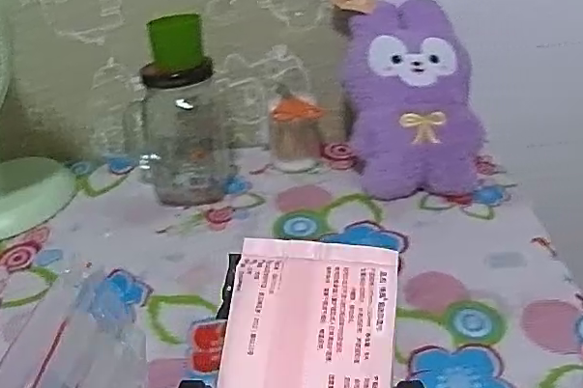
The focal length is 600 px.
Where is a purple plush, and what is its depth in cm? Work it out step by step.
Position in the image: (420, 134)
Endpoints: (351, 106), (468, 92)
Size in pixels = sqrt((468 - 351)^2 + (106 - 92)^2) = 118 px
Actual size ≈ 11.9 cm
Distance = focal length * actual size / size in pixels = 600 * 11.9 / 118 = 60.5 cm
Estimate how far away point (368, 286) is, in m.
0.14
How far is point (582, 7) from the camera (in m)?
0.62
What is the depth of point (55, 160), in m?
0.67
